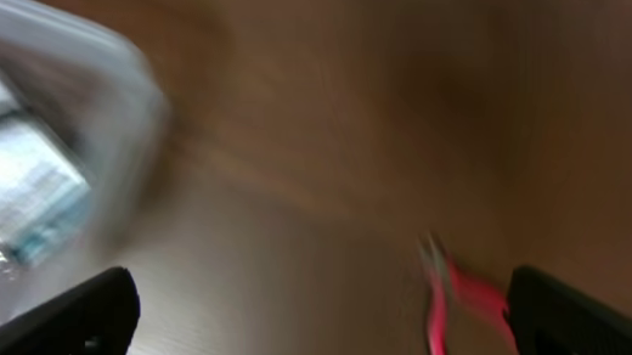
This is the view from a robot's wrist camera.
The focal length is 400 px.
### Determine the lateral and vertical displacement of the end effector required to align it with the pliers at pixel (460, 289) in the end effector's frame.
0.121 metres to the right and 0.170 metres down

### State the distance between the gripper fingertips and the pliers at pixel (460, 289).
around 0.277 metres

